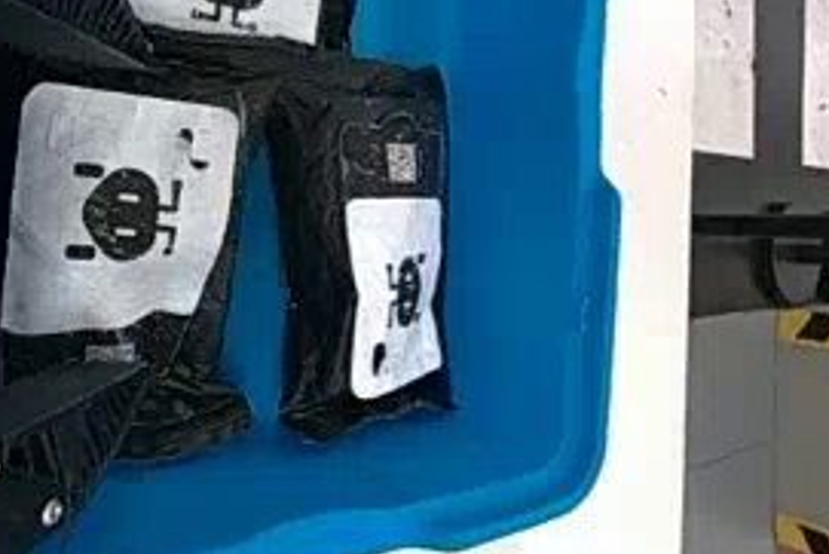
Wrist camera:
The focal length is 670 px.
**Question:** Suppose the black package seen at (x=108, y=154) stays put and the dark package seen at (x=356, y=123) gets nudged toward it. Seen from the camera, does the dark package seen at (x=356, y=123) slide left or right?
**Answer:** Left.

**Question:** Suppose the dark package seen at (x=356, y=123) gets towed away from the black package seen at (x=108, y=154). Which side of the dark package seen at (x=356, y=123) is at the back, left or right?
**Answer:** Left.

